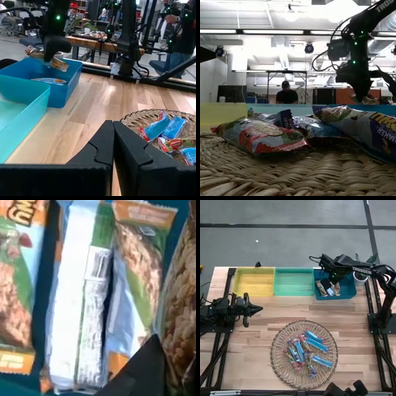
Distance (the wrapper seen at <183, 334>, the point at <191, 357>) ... 0.9 cm.
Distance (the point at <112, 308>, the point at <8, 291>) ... 5.8 cm.
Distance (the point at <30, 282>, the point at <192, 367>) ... 11.1 cm.
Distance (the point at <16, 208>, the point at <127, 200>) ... 5.9 cm.
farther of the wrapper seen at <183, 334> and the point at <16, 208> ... The point at <16, 208>.
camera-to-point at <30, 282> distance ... 16.7 cm.
